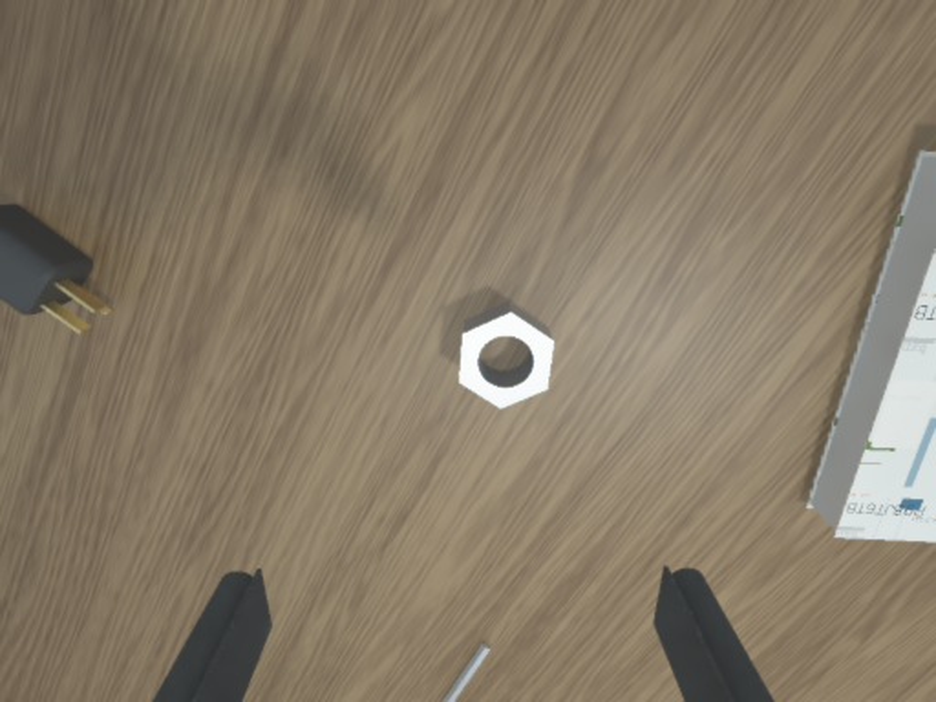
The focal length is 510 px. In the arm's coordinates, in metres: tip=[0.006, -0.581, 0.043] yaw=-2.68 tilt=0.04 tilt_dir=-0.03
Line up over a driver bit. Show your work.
Driver bit: at (468, 671)
Spot straight below the gripper: (474, 350)
Error right in the picture ≈ -0.002 m
Error up in the picture ≈ -0.211 m
Picture right, in the arm's axes = (cos(yaw), sin(yaw)) = (cos(-2.68), sin(-2.68)) = (-0.895, -0.445)
Picture up, in the arm's axes = (-sin(yaw), cos(yaw)) = (0.445, -0.895)
Move = error right × picture right + error up × picture up = -0.002 × (-0.895, -0.445) + (-0.211) × (0.445, -0.895) = (-0.092, 0.190) m
New position = tip + move = (0.006, -0.581) + (-0.092, 0.190) = (-0.086, -0.391) m
Distance to move = √((-0.092)² + 0.190²) = 0.211 m
Lined up before the move (within 0.02 m)? 0.211 ≥ 0.02, so no
